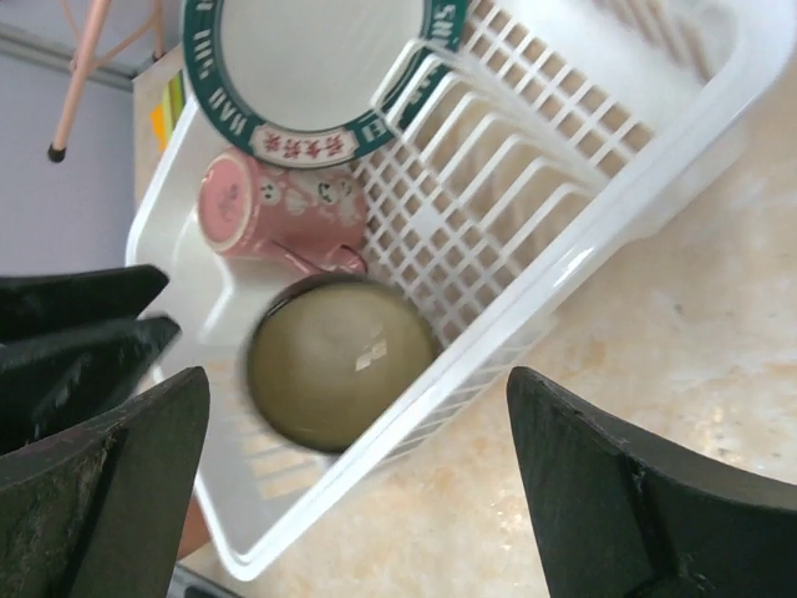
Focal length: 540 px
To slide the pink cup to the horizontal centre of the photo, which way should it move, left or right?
right
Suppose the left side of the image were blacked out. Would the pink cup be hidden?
yes
